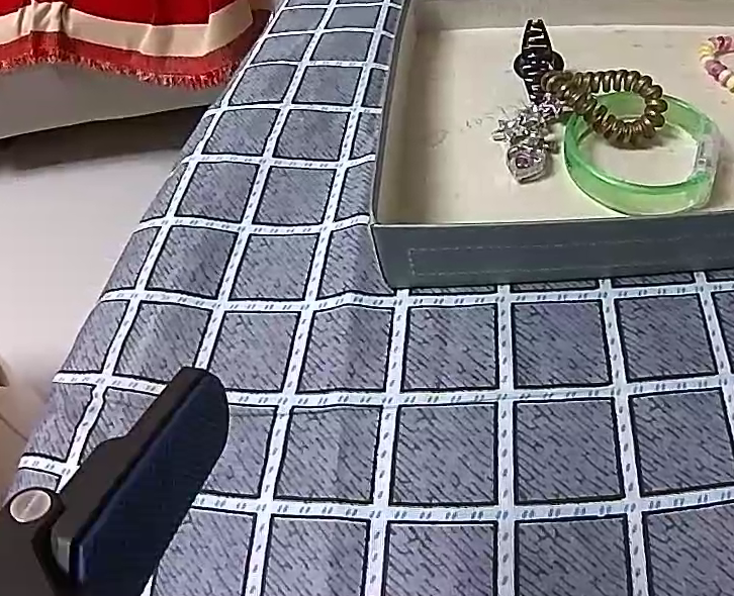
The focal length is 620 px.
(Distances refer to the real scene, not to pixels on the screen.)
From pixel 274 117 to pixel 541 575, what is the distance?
26.2 centimetres

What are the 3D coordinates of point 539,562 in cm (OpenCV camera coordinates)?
(4.8, 8.2, 17.3)

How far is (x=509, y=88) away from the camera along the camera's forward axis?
0.315 m

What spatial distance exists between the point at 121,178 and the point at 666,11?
3.875ft

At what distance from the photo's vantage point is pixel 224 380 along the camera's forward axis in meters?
0.239

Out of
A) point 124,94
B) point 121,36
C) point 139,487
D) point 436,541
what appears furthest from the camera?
point 124,94

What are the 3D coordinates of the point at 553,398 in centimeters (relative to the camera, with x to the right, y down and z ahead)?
(6.3, 3.6, 20.6)

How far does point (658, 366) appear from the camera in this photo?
0.669 ft

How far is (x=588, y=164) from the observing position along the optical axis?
251mm

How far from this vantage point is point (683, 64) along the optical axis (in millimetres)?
308

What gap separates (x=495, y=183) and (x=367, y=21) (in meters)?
0.187

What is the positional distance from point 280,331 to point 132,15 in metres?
0.907

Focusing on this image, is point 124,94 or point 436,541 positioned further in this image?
point 124,94

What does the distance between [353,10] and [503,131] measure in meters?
0.187

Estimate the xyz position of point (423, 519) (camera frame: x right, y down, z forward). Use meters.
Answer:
(0.015, 0.071, 0.190)

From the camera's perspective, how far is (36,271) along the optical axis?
3.762 feet

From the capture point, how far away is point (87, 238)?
1.173 metres

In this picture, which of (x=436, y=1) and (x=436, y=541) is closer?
(x=436, y=541)

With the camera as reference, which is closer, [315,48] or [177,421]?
[177,421]

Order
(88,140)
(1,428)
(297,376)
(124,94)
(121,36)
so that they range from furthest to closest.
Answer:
1. (88,140)
2. (124,94)
3. (121,36)
4. (1,428)
5. (297,376)

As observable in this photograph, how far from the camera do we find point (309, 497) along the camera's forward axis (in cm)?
20.2

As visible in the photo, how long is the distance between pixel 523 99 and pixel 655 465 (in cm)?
20.4

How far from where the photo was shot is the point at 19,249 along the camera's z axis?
1.196 meters
